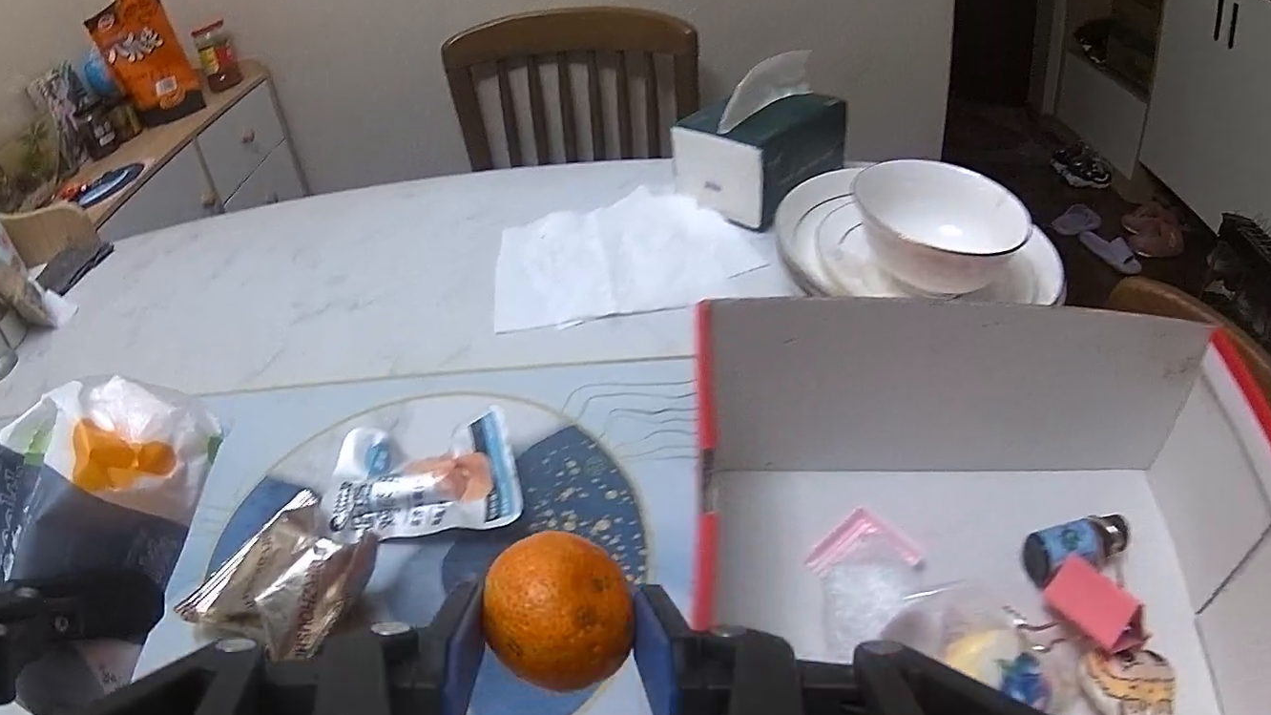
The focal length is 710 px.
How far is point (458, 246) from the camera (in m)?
0.57
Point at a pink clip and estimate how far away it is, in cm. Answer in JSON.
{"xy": [1089, 601], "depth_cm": 24.3}
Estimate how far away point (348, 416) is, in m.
0.44
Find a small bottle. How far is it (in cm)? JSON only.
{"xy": [1073, 539], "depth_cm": 27.0}
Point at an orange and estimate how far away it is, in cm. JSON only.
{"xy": [559, 607], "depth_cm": 13.3}
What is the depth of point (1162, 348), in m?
0.26
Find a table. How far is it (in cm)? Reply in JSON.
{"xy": [311, 286], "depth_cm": 56.6}
